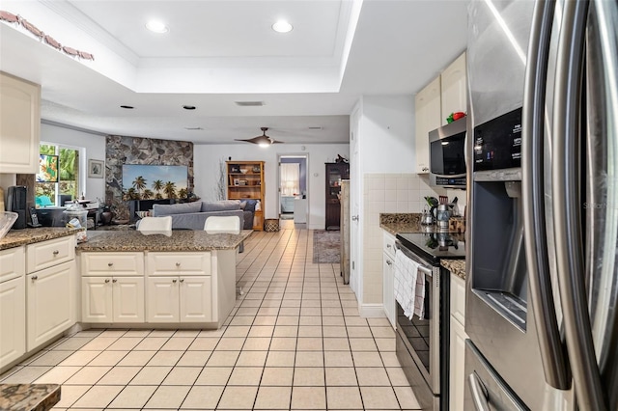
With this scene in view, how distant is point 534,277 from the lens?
1.74 ft

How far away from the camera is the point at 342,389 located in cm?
204

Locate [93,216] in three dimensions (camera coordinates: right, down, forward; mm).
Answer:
(-4619, 238, 6949)

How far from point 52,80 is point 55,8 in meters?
0.87

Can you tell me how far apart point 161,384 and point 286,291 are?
1.94 metres

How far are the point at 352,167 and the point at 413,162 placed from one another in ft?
2.62

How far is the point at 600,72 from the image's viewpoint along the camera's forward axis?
1.52 feet

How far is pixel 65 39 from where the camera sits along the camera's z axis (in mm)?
2322

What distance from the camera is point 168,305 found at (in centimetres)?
276

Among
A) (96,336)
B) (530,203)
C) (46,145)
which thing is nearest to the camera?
(530,203)

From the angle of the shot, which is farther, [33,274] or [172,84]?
[172,84]

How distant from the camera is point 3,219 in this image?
2.31 metres

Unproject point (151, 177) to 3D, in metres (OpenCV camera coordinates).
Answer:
(-4.19, -0.76, 8.61)

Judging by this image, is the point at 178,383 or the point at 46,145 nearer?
the point at 178,383

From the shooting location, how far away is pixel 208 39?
2717 mm

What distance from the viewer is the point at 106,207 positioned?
7.47 m

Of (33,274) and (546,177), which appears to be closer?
(546,177)

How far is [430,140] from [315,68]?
1.35m

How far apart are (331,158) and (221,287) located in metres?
6.90

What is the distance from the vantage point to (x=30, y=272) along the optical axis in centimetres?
231

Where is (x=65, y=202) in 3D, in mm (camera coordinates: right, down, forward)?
(-4927, -68, 6562)

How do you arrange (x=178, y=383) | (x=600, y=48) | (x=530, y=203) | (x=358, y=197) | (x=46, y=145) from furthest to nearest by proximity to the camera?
(x=46, y=145) → (x=358, y=197) → (x=178, y=383) → (x=530, y=203) → (x=600, y=48)

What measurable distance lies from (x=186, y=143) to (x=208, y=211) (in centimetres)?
343
